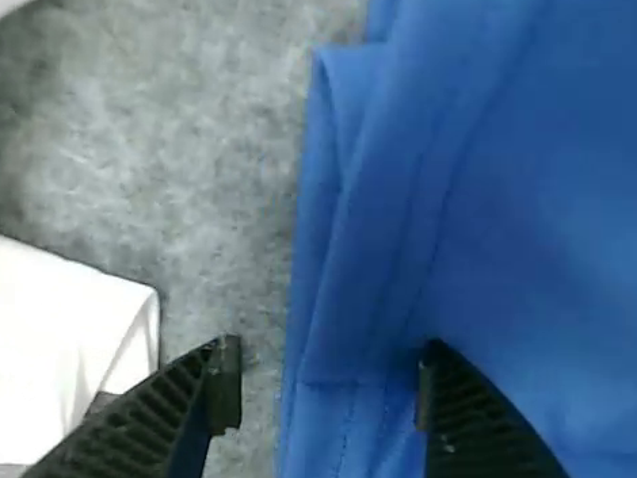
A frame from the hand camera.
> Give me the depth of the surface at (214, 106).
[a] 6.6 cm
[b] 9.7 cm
[b] 9.7 cm
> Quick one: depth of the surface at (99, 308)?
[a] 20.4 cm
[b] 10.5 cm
[b] 10.5 cm
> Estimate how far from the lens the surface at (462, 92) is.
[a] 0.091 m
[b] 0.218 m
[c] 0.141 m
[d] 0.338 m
[a] 0.091 m
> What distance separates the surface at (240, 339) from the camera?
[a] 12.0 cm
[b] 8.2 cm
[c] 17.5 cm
[a] 12.0 cm
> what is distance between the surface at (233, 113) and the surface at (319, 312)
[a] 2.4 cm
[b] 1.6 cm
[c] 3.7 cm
[c] 3.7 cm
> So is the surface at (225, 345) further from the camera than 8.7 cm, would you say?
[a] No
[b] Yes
[b] Yes
